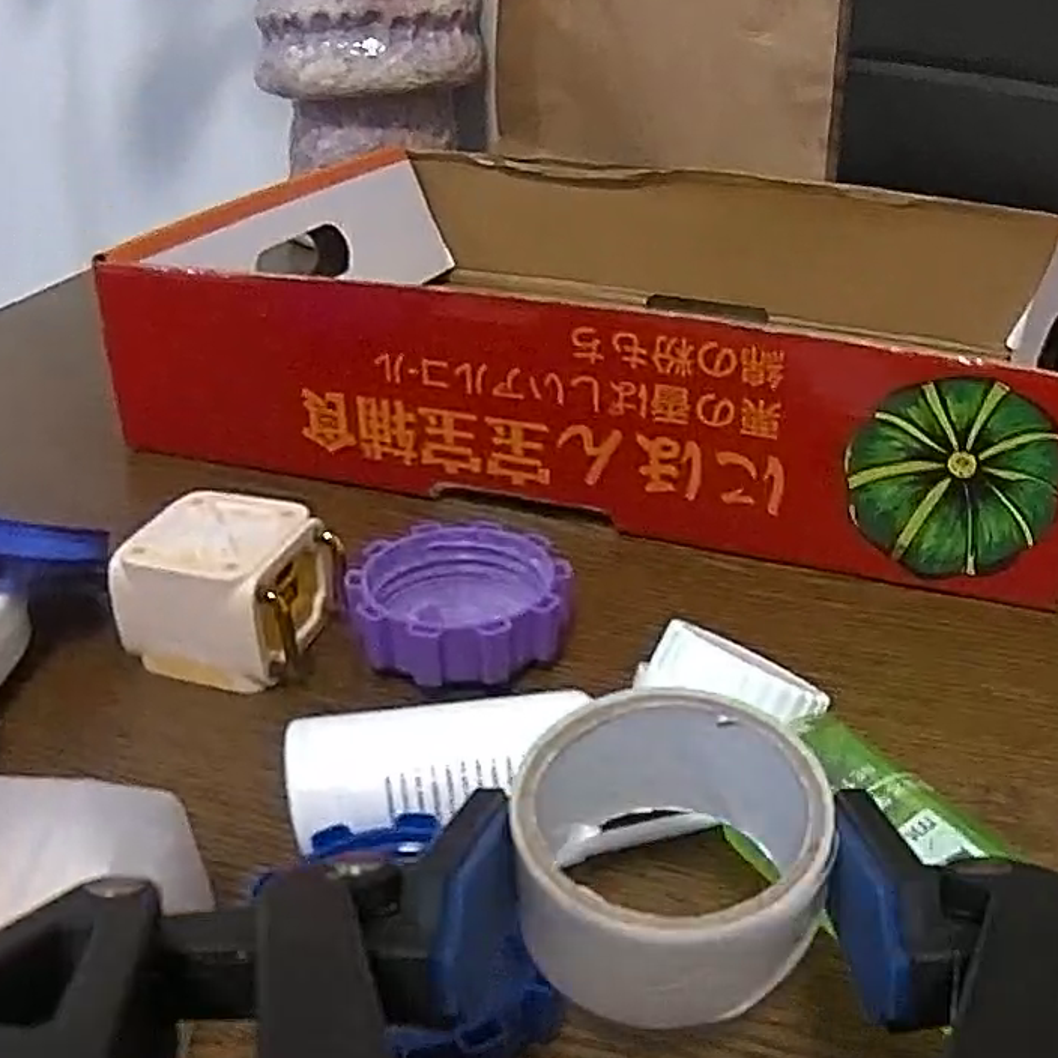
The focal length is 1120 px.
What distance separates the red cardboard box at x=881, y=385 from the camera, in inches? Approx. 11.1 in
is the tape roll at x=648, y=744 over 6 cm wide No
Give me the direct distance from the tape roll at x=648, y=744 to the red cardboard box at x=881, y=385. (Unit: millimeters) Approx. 160 mm
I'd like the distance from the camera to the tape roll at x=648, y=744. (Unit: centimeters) Approx. 14.9 cm
